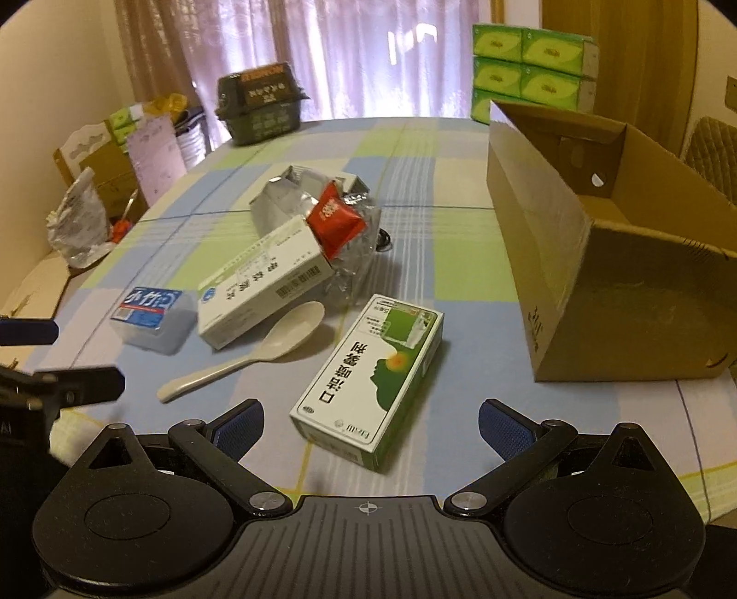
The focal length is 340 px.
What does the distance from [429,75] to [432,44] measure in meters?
0.164

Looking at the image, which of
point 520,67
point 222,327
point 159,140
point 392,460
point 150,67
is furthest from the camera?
point 150,67

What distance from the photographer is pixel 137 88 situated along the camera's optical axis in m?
1.284

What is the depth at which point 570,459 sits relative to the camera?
0.241 feet

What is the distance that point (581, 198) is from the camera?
0.413 meters

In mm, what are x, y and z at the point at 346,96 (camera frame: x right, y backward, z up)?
(-102, -1406, 1070)

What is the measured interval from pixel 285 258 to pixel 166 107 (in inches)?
62.76

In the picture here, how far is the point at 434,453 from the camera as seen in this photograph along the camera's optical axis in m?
0.199

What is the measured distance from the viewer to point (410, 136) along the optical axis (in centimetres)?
61.2

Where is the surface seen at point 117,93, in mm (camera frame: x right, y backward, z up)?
(-1476, -1283, 1327)

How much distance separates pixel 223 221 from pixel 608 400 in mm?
486

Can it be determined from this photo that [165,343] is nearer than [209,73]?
Yes

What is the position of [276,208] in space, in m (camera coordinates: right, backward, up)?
(-0.095, -0.340, 0.115)

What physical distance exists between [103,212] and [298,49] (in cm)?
109.4

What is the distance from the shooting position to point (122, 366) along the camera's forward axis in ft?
0.869

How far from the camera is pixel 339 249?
0.877 ft

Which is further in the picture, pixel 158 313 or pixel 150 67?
pixel 150 67

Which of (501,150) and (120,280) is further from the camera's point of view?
(120,280)

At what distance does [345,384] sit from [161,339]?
184 mm

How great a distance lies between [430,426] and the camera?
212mm

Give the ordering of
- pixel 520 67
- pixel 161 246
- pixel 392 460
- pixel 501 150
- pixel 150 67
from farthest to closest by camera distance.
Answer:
pixel 150 67 → pixel 520 67 → pixel 161 246 → pixel 501 150 → pixel 392 460

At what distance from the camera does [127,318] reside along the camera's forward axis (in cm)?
26.6

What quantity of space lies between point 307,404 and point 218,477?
136 mm
